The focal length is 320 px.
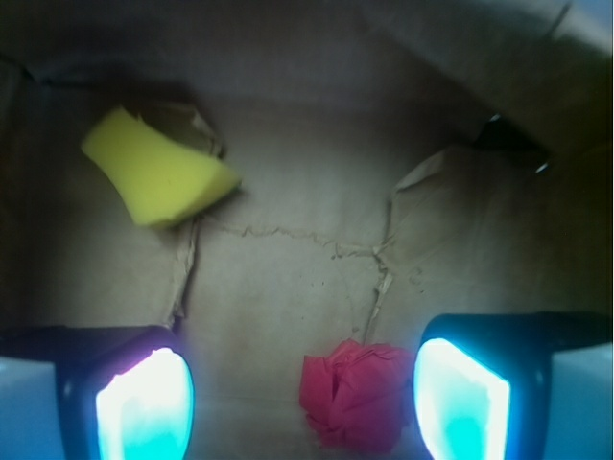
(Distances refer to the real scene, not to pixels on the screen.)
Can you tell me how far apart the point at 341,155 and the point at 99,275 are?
0.469 feet

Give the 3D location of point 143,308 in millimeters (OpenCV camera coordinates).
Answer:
(-76, 38, 160)

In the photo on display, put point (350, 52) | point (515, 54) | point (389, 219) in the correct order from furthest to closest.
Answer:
point (389, 219)
point (350, 52)
point (515, 54)

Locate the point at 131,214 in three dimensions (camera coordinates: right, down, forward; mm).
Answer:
(-67, -8, 132)

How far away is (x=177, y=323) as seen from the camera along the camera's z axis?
16.2cm

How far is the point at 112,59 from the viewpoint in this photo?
14.4 centimetres

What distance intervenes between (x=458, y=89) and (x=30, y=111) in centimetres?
22.3

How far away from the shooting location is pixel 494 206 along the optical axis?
0.164 metres

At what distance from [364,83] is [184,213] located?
0.107 metres

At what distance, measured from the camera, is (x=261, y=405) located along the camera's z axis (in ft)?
0.523

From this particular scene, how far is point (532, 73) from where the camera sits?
9.8cm

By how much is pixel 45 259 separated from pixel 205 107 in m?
0.117

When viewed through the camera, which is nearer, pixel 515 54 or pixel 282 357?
pixel 515 54

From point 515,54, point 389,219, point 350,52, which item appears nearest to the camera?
point 515,54

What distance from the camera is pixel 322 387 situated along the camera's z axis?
13.7 cm

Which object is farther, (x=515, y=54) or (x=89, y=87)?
(x=89, y=87)

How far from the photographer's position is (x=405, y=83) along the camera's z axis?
0.496 ft

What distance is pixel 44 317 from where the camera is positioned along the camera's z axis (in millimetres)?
156

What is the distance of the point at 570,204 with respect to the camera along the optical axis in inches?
5.17

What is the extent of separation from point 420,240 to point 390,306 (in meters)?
0.039

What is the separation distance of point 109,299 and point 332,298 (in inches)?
4.57

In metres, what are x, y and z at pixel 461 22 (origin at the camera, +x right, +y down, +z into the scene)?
(0.057, -0.071, 0.099)
